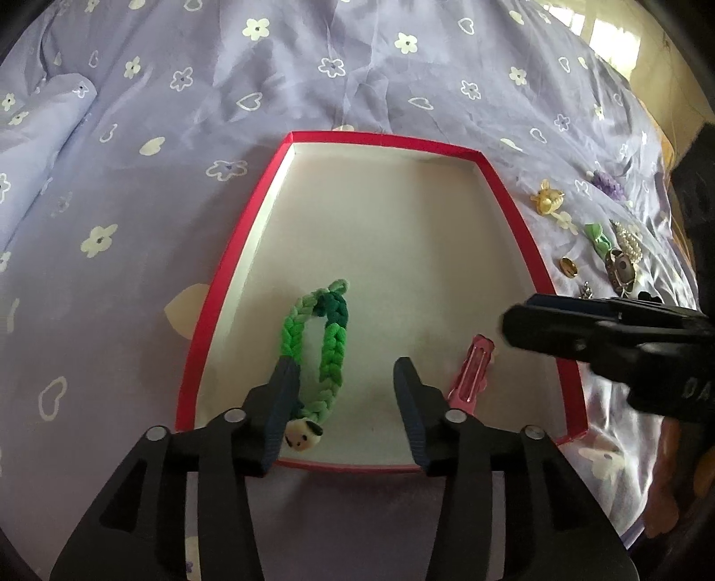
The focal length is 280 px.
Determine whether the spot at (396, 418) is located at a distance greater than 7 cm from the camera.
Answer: yep
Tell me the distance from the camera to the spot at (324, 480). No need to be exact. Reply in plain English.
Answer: It's roughly 11 cm from the lens.
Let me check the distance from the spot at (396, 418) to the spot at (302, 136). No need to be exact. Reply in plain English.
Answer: Roughly 27 cm in a straight line.
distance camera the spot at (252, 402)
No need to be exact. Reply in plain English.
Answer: Approximately 9 cm.
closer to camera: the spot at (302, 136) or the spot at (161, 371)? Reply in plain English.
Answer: The spot at (161, 371) is the nearer one.
